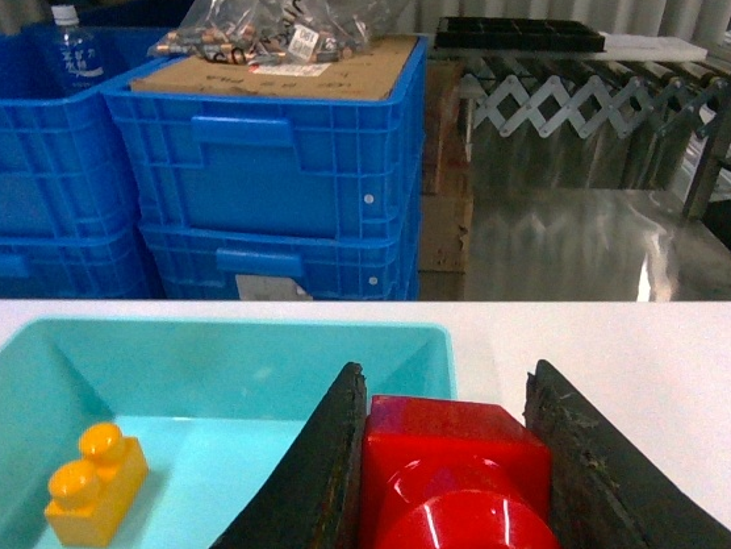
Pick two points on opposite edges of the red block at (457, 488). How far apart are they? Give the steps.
True span: about 3.0 cm
Edges: (362, 488), (548, 488)
Span in the image = 548 - 362 = 186 px
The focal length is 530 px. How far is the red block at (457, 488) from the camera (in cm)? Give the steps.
Depth = focal length * true span / span in the image = 530 * 3.0 / 186 = 8.5 cm
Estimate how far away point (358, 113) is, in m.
0.528
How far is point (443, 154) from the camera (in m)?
1.021
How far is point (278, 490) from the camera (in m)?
0.069
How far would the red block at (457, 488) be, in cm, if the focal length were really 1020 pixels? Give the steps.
Depth = focal length * true span / span in the image = 1020 * 3.0 / 186 = 16.5 cm
